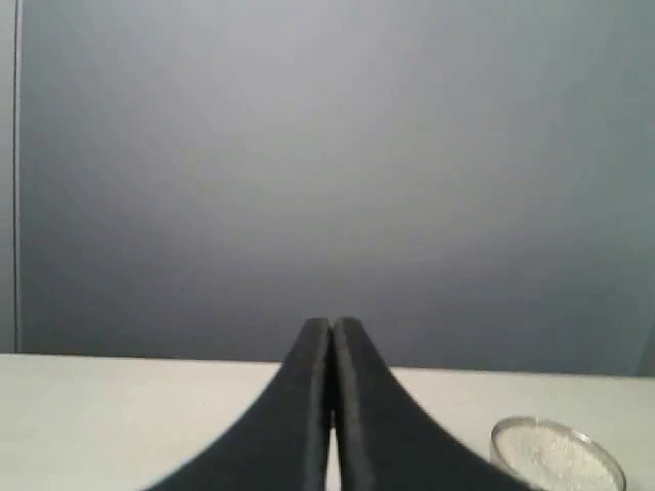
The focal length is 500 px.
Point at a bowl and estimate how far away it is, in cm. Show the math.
Position in the image: (555, 455)
Edge pixels: (491, 453), (608, 453)
Size in the image = 608 − 491 = 117 px
Real size ≈ 14.0 cm
Distance = focal length × real size / size in the image = 500 × 14.0 / 117 = 59.8 cm
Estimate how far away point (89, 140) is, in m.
0.905
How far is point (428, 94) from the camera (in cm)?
95.7
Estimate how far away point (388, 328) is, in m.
1.050
